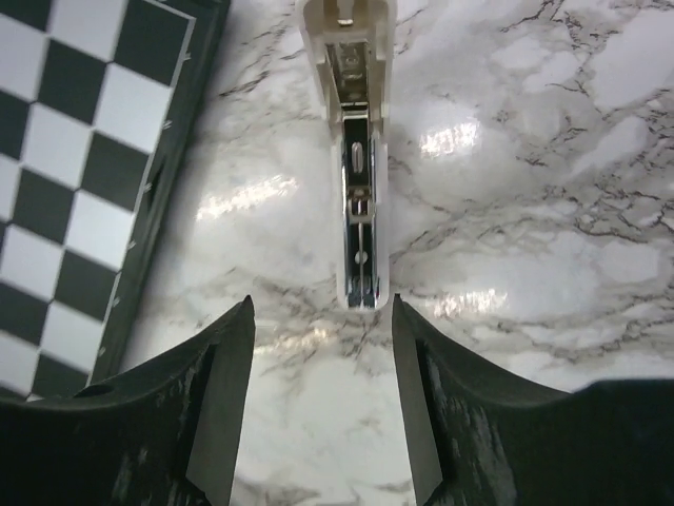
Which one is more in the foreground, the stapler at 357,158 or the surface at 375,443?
the stapler at 357,158
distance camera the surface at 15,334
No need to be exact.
10 inches
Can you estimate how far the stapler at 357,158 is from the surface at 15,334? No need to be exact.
9 inches
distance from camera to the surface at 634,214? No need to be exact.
9 inches
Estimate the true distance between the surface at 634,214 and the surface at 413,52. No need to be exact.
6 inches
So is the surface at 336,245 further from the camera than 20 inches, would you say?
no
